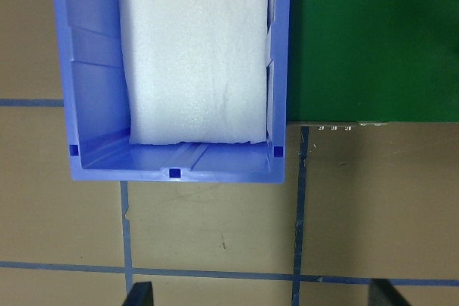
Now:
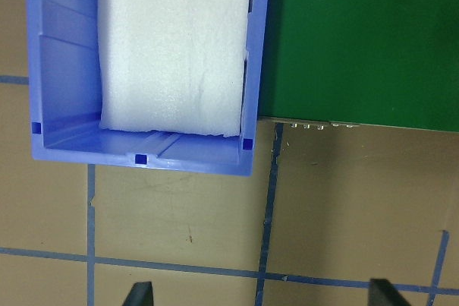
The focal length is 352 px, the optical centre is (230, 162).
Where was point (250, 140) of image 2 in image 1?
[281, 148]
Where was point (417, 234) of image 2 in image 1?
[454, 227]
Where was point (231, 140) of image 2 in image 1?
[260, 147]
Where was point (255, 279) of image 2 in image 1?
[290, 282]
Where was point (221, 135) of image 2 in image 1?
[248, 142]
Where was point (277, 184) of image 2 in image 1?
[306, 186]
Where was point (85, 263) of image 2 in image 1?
[123, 275]
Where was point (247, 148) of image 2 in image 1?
[278, 155]
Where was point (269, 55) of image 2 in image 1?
[292, 61]
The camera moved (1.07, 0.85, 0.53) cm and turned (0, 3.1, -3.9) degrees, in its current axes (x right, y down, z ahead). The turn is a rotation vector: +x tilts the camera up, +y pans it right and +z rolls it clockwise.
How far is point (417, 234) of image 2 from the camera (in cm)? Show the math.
Match in image 1: (454, 227)
Lens distortion: small
Without the rotation = (454, 227) rotated by (0, -3.1, 3.9) degrees = (423, 239)
Disparity in x = 423 - 417 = 6 px, too small to triangulate
Depth by eye ≈ 47.2 cm
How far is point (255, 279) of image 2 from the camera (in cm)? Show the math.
Match in image 1: (290, 282)
Lens distortion: small
Without the rotation = (290, 282) rotated by (0, -3.1, 3.9) degrees = (262, 284)
Disparity in x = 262 - 255 = 7 px, too small to triangulate
Depth by eye ≈ 49.3 cm
